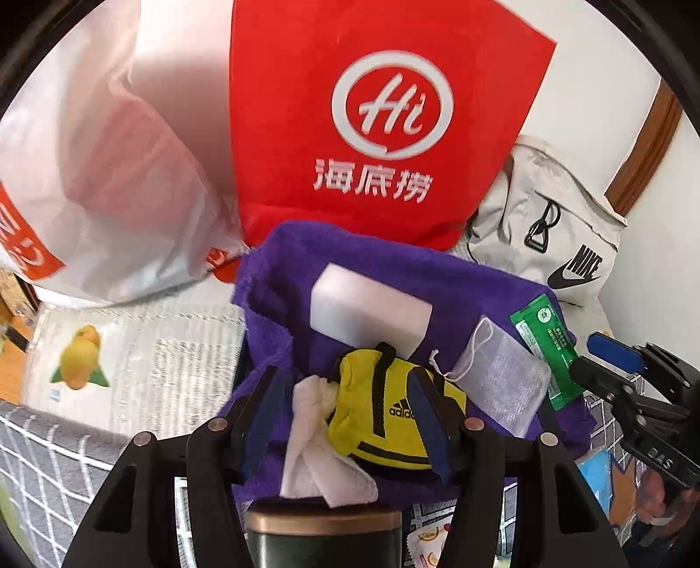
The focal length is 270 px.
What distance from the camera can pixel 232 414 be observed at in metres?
0.079

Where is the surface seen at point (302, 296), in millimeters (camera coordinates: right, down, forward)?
(-36, -6, 226)

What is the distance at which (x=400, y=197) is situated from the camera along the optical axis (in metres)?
0.214

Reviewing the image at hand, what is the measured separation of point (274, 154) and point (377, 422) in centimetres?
19.8

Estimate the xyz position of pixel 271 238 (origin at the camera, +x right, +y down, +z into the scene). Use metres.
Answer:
(-0.062, -0.055, 0.218)

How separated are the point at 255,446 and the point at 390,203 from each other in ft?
0.683

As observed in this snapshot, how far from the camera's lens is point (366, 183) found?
0.202m

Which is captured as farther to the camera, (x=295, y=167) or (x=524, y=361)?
(x=524, y=361)

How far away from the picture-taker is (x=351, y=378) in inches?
5.90

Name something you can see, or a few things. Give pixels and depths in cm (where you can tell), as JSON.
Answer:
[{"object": "yellow pouch", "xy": [394, 420], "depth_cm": 16.0}, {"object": "white sponge block", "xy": [368, 310], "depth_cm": 17.4}, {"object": "white plastic bag", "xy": [88, 184]}, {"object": "crumpled white cloth", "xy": [315, 446], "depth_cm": 13.2}, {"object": "purple towel", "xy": [473, 280], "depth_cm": 26.0}, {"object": "red shopping bag", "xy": [376, 122], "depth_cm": 15.6}]

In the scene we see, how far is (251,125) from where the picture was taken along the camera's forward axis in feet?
0.494

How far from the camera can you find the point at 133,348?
0.174 meters

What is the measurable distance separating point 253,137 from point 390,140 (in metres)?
0.099

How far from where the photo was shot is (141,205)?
0.132m

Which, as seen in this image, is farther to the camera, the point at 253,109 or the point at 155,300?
the point at 155,300

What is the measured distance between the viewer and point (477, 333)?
232mm

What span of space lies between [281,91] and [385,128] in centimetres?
7.7

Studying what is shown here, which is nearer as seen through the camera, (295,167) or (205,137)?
(295,167)
